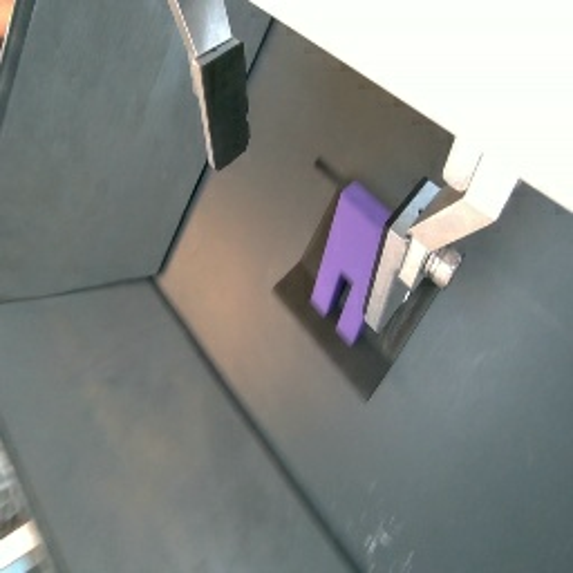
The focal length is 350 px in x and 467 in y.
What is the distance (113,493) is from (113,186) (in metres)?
0.257

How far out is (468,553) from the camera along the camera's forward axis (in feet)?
0.993

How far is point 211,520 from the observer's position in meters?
0.352

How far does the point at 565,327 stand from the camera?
0.271 meters

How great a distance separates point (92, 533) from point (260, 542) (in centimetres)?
16.5

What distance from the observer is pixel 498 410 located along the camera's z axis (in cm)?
29.2

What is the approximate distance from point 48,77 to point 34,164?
3.00 inches

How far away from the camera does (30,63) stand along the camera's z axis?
1.176 ft

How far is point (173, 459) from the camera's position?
0.374 meters

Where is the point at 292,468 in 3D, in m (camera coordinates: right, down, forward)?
(0.013, 0.150, 0.381)

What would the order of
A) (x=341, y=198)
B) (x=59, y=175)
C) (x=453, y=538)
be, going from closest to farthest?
1. (x=341, y=198)
2. (x=453, y=538)
3. (x=59, y=175)

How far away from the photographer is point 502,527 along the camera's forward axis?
291mm

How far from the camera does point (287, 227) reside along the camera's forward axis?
0.378m

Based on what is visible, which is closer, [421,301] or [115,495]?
[421,301]

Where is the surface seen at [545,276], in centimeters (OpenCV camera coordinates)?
(21.2, -0.6, 27.6)

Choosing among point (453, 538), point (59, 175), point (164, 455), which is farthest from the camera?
point (59, 175)

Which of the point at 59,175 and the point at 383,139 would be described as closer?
the point at 383,139

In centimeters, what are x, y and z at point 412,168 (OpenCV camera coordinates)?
(12.2, -8.1, 32.0)

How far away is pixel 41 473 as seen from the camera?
0.360 metres

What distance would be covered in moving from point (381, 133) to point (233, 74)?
227 millimetres

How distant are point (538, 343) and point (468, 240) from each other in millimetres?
81

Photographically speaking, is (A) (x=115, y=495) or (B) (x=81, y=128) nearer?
(A) (x=115, y=495)

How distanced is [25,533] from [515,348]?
52.2 centimetres
